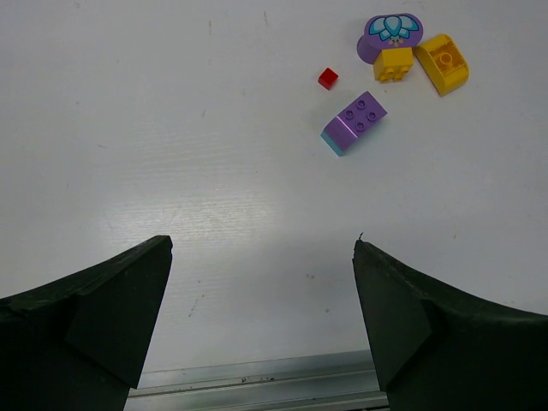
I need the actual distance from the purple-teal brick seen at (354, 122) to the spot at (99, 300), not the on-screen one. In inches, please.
11.6 in.
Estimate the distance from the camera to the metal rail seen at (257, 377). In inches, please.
13.9 in.
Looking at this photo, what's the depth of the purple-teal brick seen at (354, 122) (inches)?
13.1 in.
